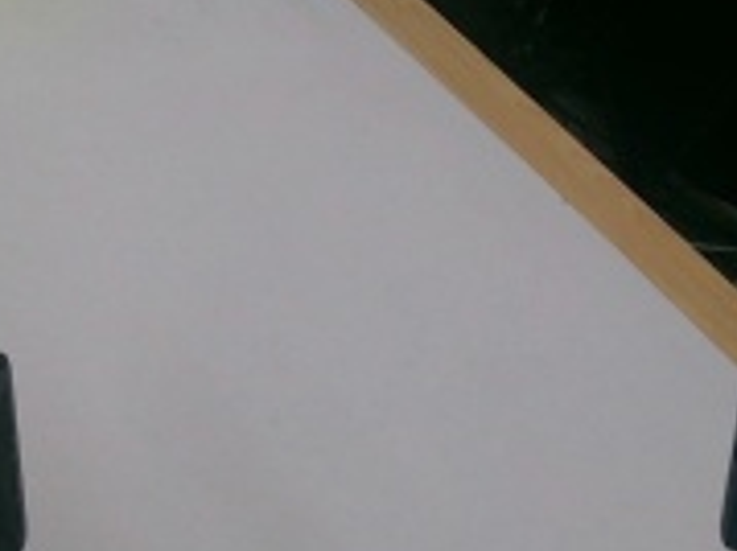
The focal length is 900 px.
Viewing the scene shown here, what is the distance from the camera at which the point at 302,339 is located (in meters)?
0.292

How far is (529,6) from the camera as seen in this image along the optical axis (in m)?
1.780

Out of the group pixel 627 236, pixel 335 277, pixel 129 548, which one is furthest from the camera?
pixel 627 236

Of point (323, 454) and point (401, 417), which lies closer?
point (323, 454)

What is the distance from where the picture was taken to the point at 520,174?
1.410 feet

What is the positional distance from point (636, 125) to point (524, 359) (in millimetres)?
1668

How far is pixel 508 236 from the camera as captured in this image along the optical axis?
1.278 feet

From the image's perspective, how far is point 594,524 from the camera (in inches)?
11.61

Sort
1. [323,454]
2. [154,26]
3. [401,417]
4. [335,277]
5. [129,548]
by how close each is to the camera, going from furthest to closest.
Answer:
[154,26], [335,277], [401,417], [323,454], [129,548]

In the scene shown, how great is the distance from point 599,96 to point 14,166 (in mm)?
1820

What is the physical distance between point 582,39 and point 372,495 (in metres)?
1.894

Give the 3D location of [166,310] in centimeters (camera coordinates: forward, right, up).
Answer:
(27.4, -6.3, -1.1)

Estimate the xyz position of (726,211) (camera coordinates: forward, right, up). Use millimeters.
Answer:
(1848, 705, 123)

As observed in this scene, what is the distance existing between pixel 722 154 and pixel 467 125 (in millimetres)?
1501

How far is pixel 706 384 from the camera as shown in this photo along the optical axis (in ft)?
1.251

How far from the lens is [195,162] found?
33.0 centimetres

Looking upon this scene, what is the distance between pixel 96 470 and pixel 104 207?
101mm

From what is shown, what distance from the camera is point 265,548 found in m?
0.232

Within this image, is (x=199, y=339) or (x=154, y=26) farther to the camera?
(x=154, y=26)

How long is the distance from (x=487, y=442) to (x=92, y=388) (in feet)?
0.430

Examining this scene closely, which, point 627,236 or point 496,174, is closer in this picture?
point 496,174

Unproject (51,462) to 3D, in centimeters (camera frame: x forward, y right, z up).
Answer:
(22.1, -8.1, -4.8)

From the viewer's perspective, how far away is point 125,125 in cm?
32.5
